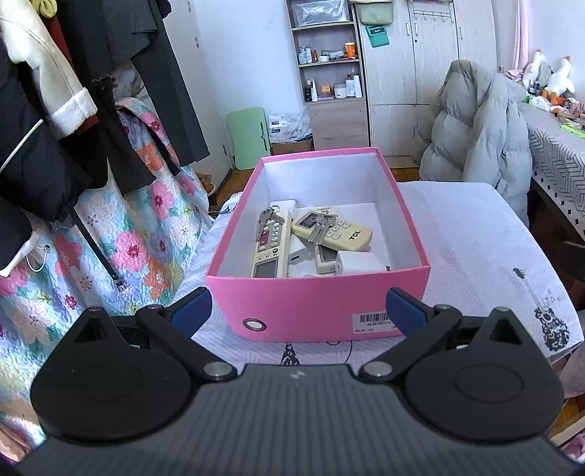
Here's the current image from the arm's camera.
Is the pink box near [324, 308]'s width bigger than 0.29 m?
Nope
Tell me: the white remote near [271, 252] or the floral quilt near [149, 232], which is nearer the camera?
The white remote
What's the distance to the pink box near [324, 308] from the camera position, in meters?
0.245 m
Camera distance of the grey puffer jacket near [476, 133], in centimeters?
74.4 cm
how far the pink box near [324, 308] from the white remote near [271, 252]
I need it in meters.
0.151 m
